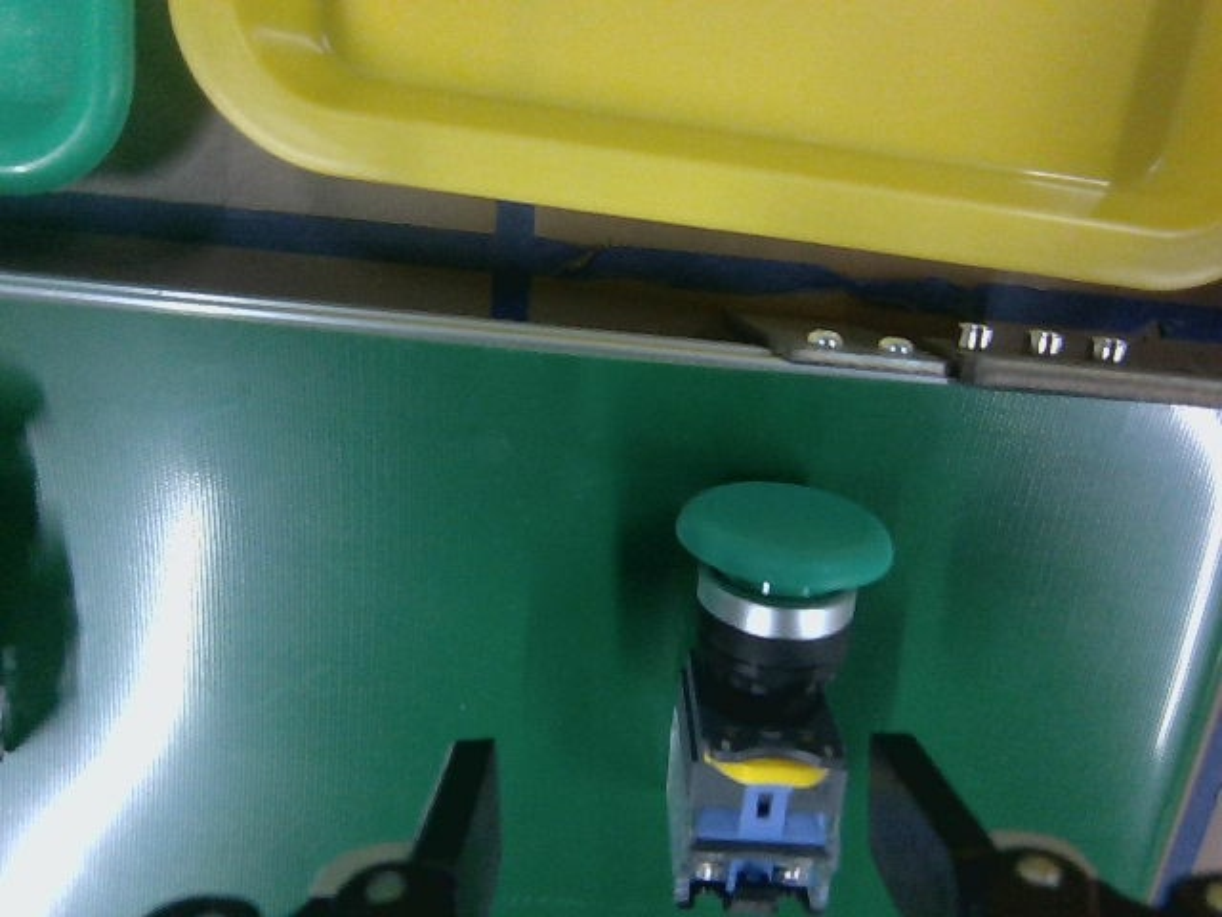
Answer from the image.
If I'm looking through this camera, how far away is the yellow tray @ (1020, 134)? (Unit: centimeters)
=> approx. 22.5 cm
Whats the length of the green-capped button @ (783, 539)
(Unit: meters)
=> approx. 0.042 m
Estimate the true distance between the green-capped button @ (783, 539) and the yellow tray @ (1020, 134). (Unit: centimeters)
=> approx. 13.4 cm
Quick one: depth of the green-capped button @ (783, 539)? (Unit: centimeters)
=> approx. 16.7 cm
